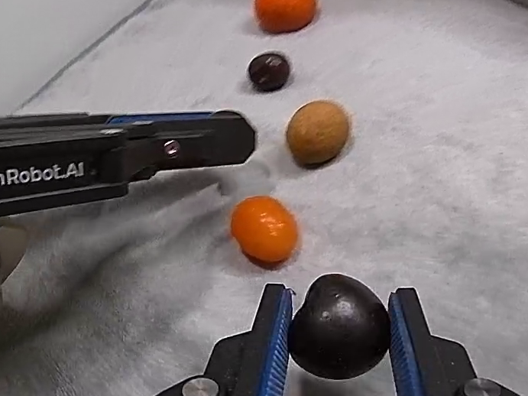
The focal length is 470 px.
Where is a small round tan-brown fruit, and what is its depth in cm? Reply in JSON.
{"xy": [320, 128], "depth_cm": 20.2}
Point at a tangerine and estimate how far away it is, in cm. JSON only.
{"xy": [264, 232], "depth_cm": 17.4}
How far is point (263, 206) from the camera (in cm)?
18.0
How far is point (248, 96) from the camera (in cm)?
25.7
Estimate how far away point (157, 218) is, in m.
0.209
